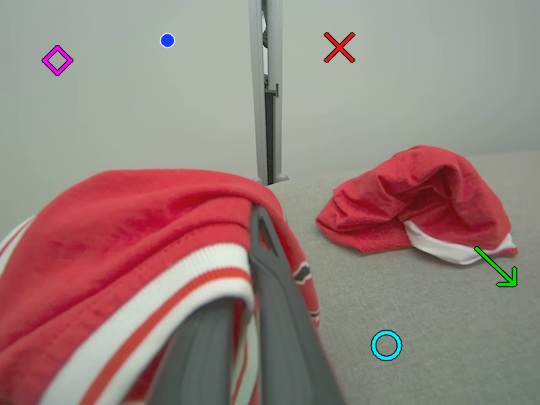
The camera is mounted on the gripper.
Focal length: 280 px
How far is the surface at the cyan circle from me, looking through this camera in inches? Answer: 9.2
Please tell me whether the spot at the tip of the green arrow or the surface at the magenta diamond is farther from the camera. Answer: surface at the magenta diamond
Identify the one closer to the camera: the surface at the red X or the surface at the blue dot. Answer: surface at the blue dot
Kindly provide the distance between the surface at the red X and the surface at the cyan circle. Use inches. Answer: 26.7
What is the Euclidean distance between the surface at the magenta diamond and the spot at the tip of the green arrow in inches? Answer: 33.2
